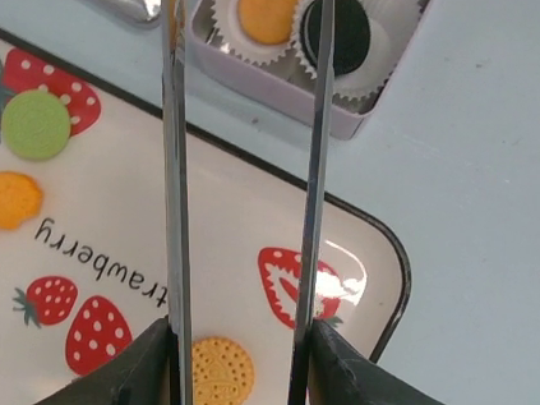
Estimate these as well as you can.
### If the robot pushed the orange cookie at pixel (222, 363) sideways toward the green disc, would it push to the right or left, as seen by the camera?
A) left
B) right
A

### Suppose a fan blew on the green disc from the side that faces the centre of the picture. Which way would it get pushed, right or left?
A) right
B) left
B

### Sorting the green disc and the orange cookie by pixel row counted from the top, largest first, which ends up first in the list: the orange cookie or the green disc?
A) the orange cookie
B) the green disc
A

